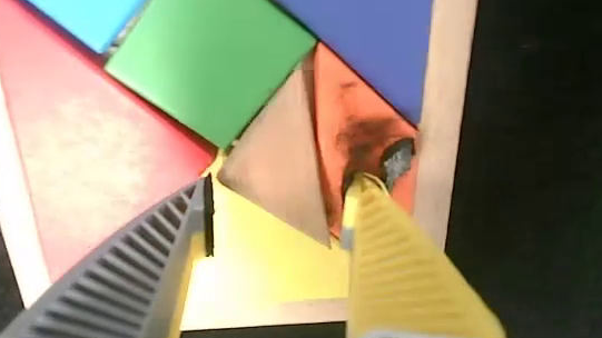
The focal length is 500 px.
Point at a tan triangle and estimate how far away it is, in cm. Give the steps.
Pixel: (277, 157)
Edge pixels: (223, 163), (316, 153)
Apparent size = √((316 − 223)² + (163 − 153)²) = 94 px
Actual size ≈ 2.4 cm
Distance = focal length × actual size ÷ apparent size = 500 × 2.4 ÷ 94 = 12.8 cm
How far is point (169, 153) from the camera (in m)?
0.13
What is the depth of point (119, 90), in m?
0.12
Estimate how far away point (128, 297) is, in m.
0.09
